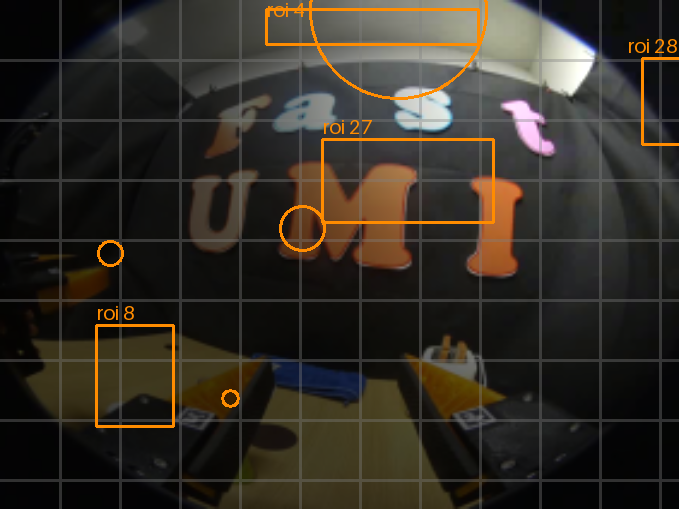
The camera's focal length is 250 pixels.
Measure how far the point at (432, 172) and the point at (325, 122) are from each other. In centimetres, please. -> Looks like 34.9cm.
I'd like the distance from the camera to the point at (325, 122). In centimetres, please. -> The depth is 60.1cm.
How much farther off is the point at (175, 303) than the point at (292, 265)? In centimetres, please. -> 9.0cm farther.
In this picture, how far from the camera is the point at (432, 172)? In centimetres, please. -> It's about 50.8cm away.
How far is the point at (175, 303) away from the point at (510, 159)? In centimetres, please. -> 111.5cm or so.
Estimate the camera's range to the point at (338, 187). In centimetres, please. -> 55.1cm, roughly.
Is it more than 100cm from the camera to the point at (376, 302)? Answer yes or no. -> No.
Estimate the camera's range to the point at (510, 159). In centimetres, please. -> Its depth is about 46.2cm.
